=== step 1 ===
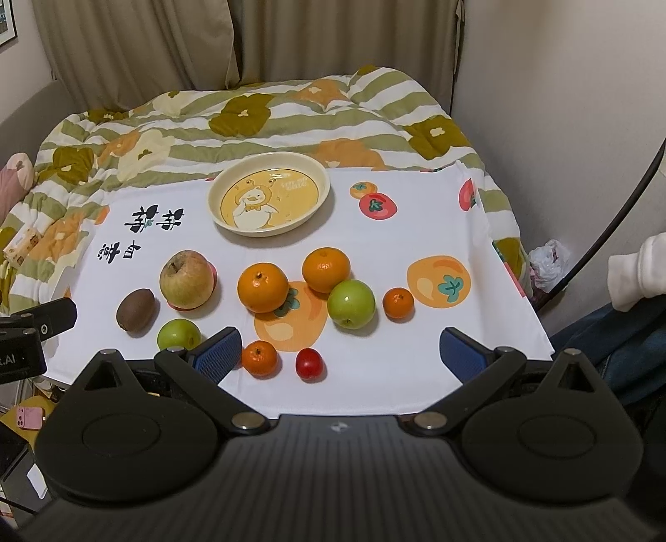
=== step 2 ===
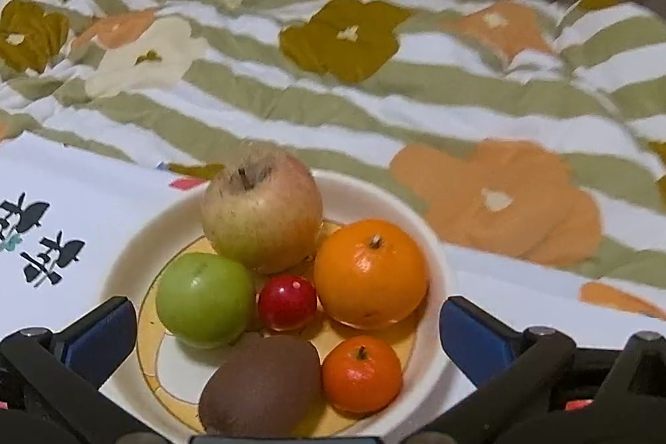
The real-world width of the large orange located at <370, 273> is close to 6.0 centimetres.
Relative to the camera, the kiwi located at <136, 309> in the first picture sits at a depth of 33.6 centimetres.
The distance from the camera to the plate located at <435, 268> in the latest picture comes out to 25.7 centimetres.
